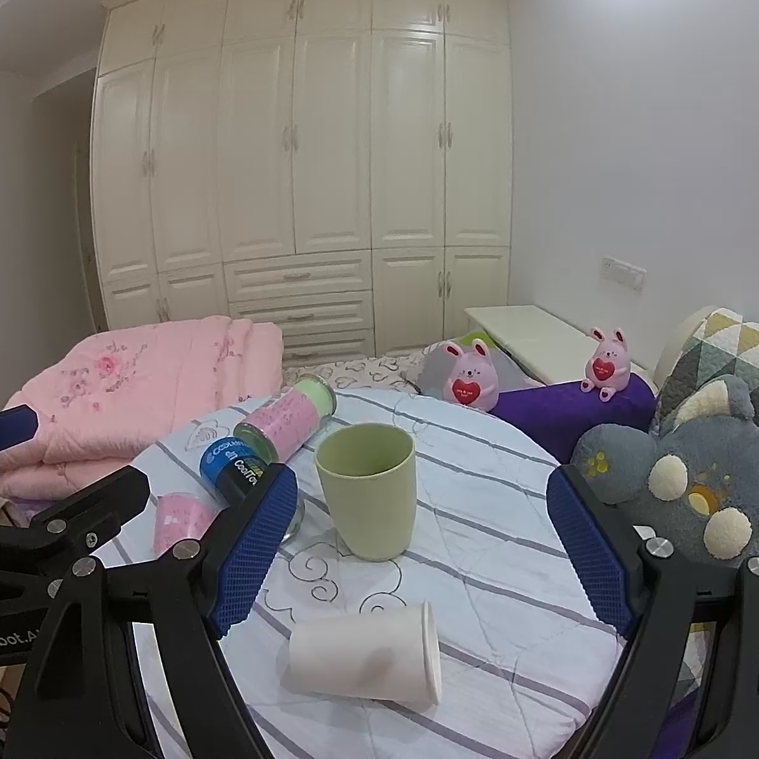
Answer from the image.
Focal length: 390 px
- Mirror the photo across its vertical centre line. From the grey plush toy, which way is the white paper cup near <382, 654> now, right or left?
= right
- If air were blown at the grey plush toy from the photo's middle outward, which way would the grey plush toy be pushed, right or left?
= right
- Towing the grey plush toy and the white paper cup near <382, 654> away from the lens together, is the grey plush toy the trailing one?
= no
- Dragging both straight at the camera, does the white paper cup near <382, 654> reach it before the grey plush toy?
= yes
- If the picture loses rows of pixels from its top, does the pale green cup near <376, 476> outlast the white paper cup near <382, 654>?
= no
